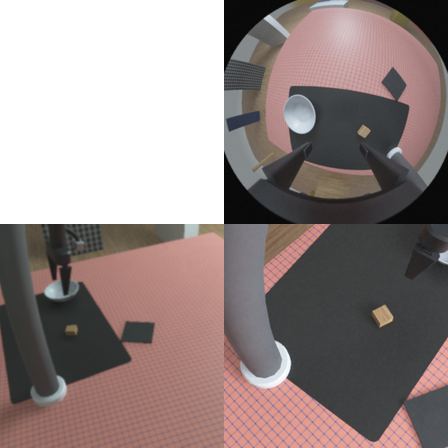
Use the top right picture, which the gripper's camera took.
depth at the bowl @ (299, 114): 24.6 centimetres
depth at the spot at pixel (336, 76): 21.7 centimetres
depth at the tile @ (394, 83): 19.2 centimetres
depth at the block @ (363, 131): 21.8 centimetres
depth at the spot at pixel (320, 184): 93.9 centimetres
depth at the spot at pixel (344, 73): 21.3 centimetres
